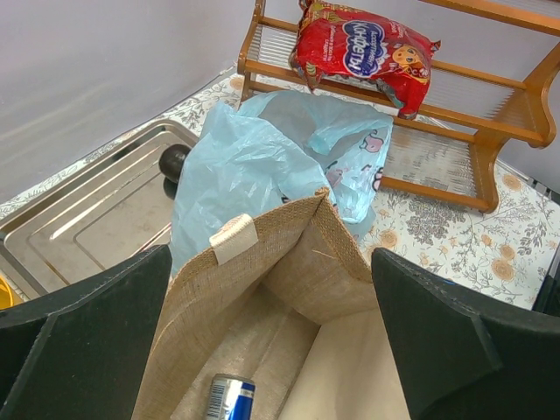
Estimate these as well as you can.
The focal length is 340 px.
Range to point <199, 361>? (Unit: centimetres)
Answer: The camera is 42.3 centimeters from point <199, 361>.
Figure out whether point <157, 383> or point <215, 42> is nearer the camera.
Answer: Pretty sure it's point <157, 383>.
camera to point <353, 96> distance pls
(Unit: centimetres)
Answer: The camera is 51.4 centimeters from point <353, 96>.
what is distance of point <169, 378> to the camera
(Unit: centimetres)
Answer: Its depth is about 36.6 centimeters.
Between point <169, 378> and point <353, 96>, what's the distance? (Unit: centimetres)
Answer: My estimate is 44.7 centimeters.
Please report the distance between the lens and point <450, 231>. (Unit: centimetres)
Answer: Its depth is about 60.4 centimeters.
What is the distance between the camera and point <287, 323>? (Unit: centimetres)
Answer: It's 47.6 centimeters away.
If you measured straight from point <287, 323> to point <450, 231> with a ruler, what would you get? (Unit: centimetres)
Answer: approx 34.2 centimeters
